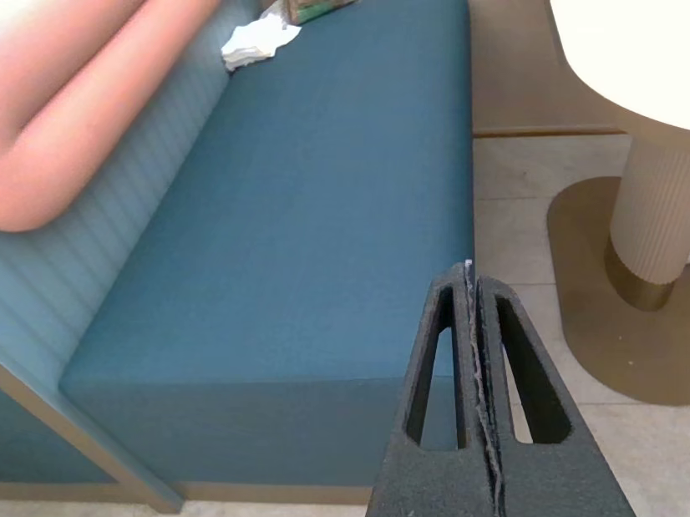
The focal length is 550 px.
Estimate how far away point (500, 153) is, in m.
1.557
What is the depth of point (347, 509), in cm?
93.4
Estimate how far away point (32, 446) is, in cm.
76.6
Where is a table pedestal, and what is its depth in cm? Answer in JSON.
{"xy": [652, 320], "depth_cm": 114.4}
